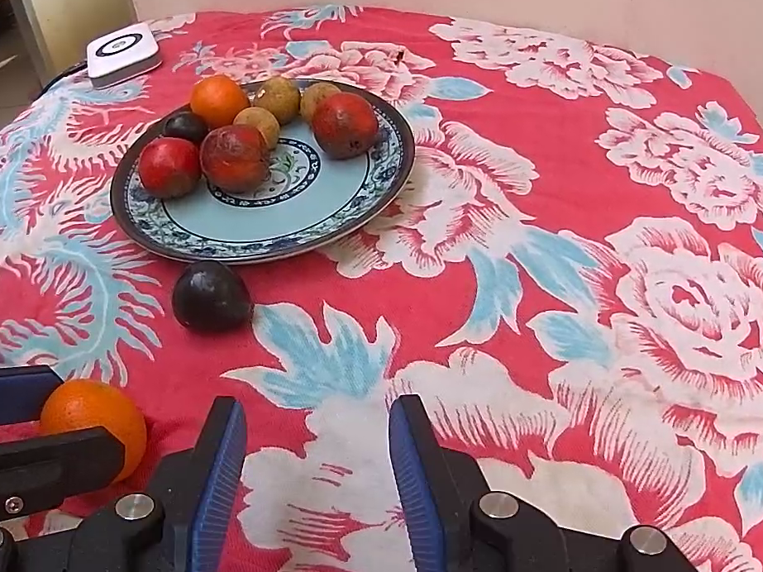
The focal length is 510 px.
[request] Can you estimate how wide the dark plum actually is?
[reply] 29 mm
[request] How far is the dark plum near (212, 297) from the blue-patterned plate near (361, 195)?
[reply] 88 mm
